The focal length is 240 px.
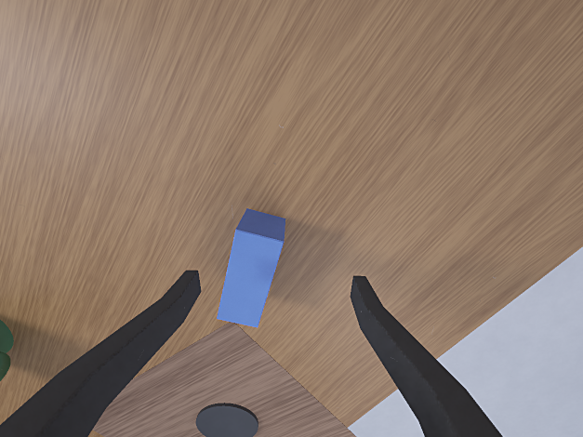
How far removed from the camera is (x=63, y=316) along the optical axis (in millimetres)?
269

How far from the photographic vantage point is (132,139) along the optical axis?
196 mm

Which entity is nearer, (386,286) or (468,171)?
(468,171)

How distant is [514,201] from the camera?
0.708 ft

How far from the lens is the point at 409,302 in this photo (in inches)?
10.22

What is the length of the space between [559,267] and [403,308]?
176.3cm

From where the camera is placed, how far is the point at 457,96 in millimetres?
184

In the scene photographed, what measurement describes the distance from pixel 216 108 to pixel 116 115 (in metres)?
0.081

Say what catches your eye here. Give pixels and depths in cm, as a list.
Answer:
- coaster (227,422): 33.6 cm
- box (251,267): 18.7 cm

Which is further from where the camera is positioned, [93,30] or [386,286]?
[386,286]

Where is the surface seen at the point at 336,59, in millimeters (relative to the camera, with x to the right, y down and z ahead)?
(32, -117, 175)

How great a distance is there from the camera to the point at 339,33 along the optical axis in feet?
0.555

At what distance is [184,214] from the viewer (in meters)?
0.221

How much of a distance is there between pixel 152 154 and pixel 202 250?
0.098 m

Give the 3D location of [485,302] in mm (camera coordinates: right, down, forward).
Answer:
(211, 92, 259)

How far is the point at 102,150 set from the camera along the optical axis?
19.9 cm

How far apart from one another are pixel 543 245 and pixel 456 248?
84mm
